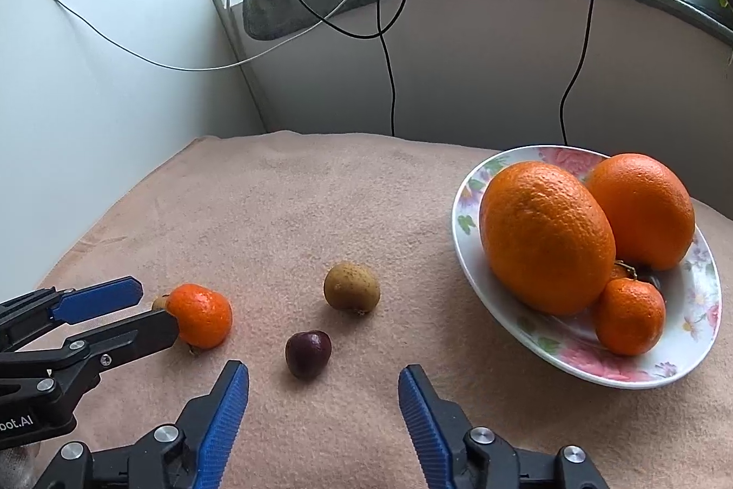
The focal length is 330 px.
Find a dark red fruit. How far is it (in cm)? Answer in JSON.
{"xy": [307, 350], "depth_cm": 15.5}
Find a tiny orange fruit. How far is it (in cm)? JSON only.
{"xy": [202, 311], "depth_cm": 17.3}
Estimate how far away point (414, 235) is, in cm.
20.4
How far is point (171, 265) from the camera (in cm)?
26.1
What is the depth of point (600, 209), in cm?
9.7
